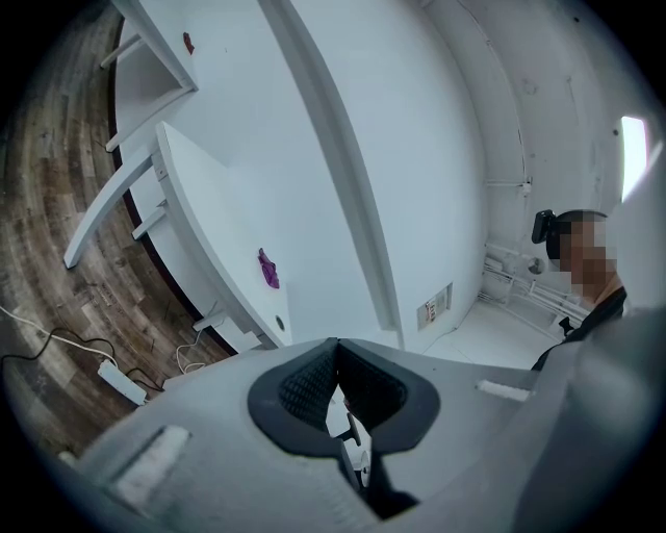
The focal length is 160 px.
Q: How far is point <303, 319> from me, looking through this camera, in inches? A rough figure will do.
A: I'd estimate 45 in.
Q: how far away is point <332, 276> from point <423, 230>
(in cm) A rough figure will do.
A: Estimated: 77 cm.
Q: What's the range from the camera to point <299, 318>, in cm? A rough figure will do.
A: About 113 cm.
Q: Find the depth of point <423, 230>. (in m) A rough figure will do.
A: I'd say 1.10 m.
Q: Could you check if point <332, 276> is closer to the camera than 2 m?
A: Yep.
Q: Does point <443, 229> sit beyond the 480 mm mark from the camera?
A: Yep.
